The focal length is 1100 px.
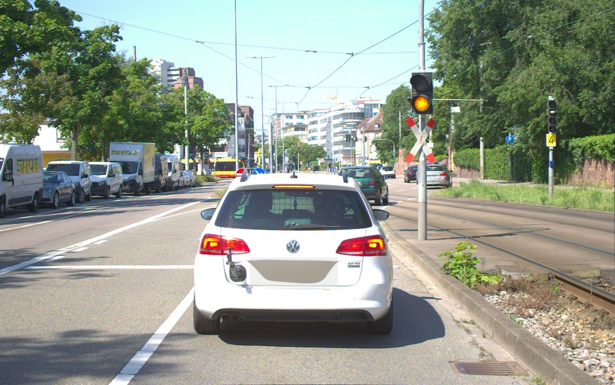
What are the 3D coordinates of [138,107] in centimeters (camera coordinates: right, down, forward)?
(-1091, -526, 7167)

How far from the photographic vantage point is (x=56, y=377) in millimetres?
7951

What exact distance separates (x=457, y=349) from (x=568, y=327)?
1771 mm

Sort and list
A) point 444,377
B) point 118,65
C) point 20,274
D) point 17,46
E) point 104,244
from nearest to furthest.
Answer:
point 444,377 → point 20,274 → point 104,244 → point 17,46 → point 118,65

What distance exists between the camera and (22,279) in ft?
48.4

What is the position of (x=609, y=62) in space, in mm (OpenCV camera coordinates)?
(15699, -6473, 56680)

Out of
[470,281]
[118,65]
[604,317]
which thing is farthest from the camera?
[118,65]

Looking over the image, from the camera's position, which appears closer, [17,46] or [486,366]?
[486,366]

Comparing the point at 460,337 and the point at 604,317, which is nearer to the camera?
the point at 460,337

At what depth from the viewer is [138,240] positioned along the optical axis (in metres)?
22.5

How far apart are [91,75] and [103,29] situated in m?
2.97

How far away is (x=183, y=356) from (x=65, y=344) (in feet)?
3.93

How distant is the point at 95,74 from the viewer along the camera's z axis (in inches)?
2448

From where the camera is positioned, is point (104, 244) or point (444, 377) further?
point (104, 244)

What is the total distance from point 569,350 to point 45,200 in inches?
1313

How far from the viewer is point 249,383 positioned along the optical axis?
25.5 feet

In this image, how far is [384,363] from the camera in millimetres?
8751

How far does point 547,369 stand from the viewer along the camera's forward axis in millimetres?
8001

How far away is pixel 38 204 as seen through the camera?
39808 mm

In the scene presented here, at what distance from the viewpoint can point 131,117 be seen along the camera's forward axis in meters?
71.4

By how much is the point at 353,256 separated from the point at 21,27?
31369mm

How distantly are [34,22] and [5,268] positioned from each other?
2912 centimetres

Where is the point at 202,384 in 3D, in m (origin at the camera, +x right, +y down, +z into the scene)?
(-0.73, 1.37, 7.76)
